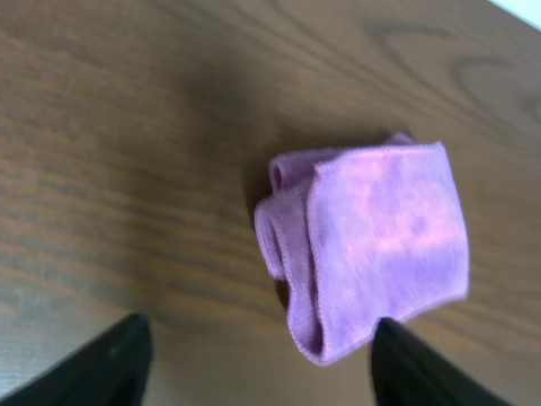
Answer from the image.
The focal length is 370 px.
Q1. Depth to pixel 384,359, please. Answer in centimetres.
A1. I'd say 8.5 cm.

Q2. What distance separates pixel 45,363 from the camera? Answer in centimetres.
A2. Approximately 17.5 cm.

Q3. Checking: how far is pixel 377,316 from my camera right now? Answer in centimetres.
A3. Close to 21.8 cm.

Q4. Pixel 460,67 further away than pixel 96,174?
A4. yep

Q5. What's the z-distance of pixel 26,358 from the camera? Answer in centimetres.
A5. 17.3 cm, roughly.

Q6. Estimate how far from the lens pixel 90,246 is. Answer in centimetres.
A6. Somewhere near 19.2 cm.

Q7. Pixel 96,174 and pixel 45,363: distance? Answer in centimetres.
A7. I get 9.9 cm.

